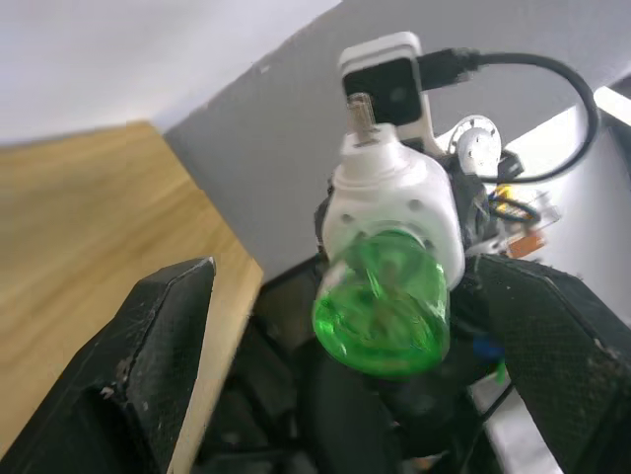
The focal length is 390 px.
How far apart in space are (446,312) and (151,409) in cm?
8.0

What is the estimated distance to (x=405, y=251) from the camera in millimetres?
123

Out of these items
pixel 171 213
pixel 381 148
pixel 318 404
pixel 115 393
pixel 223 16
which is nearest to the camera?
pixel 115 393

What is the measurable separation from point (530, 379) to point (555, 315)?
16 mm

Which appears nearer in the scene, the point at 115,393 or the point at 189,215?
the point at 115,393

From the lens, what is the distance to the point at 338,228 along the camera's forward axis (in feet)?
0.472

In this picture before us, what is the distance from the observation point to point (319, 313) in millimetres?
115

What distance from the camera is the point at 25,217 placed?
317 millimetres

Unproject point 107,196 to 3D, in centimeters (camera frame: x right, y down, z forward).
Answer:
(-22.1, -4.3, 41.9)

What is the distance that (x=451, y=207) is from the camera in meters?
0.139

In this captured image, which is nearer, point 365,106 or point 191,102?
point 365,106

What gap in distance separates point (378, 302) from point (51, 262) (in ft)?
1.017

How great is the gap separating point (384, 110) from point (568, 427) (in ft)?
0.653

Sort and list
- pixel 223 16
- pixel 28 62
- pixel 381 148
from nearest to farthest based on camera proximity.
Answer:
pixel 381 148 → pixel 28 62 → pixel 223 16

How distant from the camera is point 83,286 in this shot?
0.329 m

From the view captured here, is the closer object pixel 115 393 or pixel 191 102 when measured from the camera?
pixel 115 393

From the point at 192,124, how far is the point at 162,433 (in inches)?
28.56

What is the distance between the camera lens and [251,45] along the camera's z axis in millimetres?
555

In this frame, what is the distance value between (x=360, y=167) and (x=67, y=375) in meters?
0.106

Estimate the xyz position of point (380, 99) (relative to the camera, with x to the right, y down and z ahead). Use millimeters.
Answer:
(39, -81, 230)

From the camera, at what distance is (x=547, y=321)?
74 mm

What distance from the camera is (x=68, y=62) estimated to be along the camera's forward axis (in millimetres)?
282

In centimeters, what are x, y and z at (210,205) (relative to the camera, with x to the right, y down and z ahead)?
(-16.3, -4.8, 61.7)
